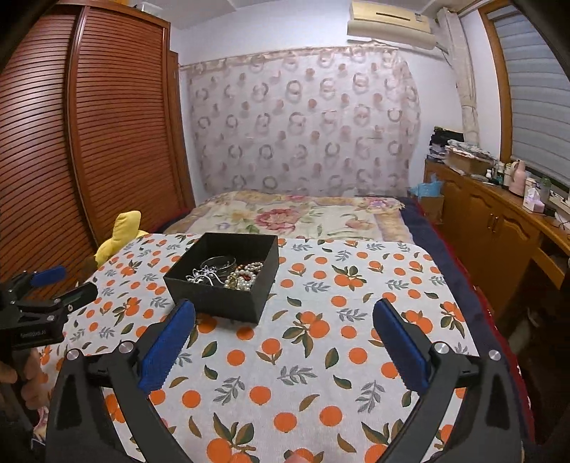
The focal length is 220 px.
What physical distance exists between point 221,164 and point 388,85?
1890mm

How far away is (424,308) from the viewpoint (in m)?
0.249

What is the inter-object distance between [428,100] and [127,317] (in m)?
2.543

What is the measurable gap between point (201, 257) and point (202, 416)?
0.251 meters

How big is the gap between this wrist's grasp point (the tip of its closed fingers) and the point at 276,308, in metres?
0.161

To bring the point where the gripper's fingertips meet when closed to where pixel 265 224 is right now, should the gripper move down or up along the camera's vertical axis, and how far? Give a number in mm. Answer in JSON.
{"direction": "up", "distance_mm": 119}

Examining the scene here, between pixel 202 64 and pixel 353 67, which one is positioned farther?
pixel 202 64

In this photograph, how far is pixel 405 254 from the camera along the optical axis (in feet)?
1.185

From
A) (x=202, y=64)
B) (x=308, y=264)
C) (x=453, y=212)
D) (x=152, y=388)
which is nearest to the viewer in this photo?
(x=152, y=388)

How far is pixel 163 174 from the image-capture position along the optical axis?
1.150 meters

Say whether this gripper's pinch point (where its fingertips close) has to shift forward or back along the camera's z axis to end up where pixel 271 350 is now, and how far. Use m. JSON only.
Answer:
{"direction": "forward", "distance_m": 0.094}

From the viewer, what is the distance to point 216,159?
215.0 centimetres

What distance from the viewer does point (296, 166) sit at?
2.078 metres

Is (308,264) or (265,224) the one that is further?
(265,224)

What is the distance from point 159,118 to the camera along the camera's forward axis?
1.020 metres

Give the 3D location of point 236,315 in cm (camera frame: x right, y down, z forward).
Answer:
(-5.9, 9.4, 25.8)

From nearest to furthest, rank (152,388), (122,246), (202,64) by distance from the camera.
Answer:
1. (152,388)
2. (122,246)
3. (202,64)

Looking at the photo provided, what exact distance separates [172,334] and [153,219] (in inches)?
48.59

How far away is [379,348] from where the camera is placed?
20.9 cm

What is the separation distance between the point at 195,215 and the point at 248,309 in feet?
3.652

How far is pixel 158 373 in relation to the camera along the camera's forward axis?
6.2 centimetres

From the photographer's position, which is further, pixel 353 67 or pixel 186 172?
pixel 186 172

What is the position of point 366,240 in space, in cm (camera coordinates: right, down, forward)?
(37.7, -0.1, 95.6)

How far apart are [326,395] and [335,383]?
1.5cm

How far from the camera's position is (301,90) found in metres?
1.710

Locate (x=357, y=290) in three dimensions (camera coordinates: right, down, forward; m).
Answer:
(0.106, 0.072, 0.298)

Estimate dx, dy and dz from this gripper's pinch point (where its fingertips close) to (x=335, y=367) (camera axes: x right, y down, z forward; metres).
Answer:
(0.052, 0.096, 0.069)
